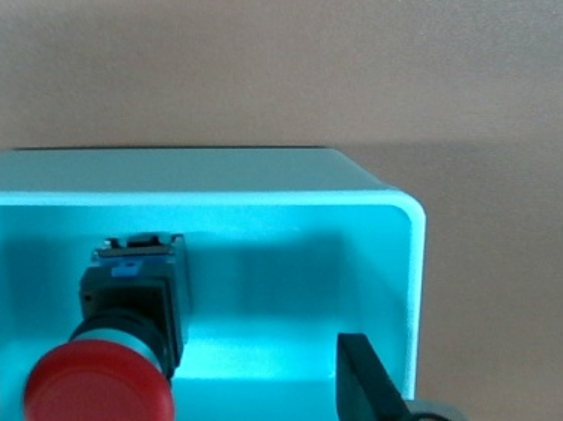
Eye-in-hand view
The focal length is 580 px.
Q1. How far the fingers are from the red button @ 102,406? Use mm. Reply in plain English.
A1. The red button @ 102,406 sits 29 millimeters from the gripper's fingertips.

